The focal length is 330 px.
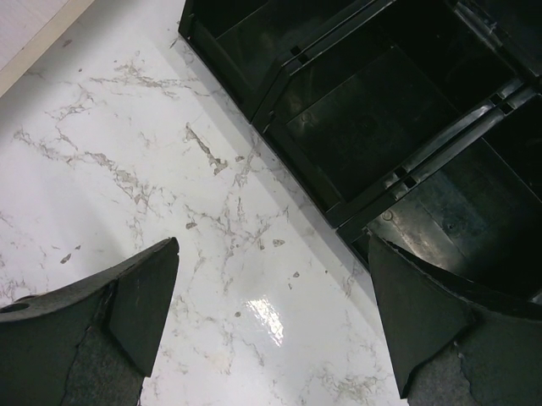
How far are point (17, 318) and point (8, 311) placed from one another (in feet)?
0.041

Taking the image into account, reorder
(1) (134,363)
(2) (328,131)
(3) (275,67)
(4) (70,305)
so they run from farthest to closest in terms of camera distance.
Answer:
(2) (328,131) > (3) (275,67) > (1) (134,363) > (4) (70,305)

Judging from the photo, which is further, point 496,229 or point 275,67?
point 496,229

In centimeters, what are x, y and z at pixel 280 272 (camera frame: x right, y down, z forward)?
(0.4, 6.3, 30.5)

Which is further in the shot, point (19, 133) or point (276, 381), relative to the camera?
point (19, 133)

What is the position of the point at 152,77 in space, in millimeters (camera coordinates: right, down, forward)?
(-130, -133, 346)

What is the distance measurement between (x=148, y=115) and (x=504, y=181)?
0.350 m

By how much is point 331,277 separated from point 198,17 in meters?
0.266

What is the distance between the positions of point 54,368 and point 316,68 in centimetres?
25.4

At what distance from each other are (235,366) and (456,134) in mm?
262

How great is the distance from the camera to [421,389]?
3.81 inches

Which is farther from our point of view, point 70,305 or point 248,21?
point 248,21

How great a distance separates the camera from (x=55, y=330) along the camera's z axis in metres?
0.067

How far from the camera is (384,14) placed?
0.257 m

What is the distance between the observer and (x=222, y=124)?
33.2cm

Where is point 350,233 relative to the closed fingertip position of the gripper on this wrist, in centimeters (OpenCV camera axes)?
(6.0, 0.4, 11.1)

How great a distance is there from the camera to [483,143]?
0.308 meters

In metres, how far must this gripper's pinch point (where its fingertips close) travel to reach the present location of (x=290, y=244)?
0.161

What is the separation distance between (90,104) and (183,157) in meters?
0.121

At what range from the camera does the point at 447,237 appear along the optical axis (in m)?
0.298

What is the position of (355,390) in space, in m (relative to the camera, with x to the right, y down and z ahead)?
(0.068, 0.161, 0.284)

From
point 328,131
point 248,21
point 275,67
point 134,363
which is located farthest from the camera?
point 248,21

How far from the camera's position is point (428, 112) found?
0.317 m

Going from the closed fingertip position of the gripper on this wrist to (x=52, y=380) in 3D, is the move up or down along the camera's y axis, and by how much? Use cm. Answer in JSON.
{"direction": "down", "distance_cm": 1.7}

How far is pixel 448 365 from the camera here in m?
0.081

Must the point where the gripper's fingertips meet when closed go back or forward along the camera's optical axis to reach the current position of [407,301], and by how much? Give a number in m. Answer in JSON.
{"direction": "back", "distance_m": 0.044}

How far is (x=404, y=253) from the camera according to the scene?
0.121 meters
